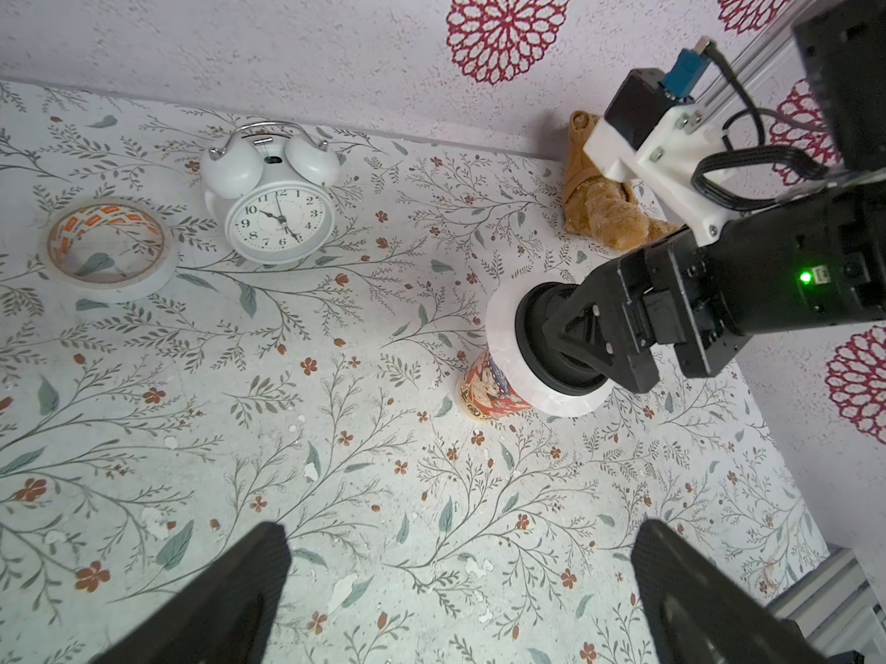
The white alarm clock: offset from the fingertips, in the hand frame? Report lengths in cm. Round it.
17 to the left, 6 up, 27 forward
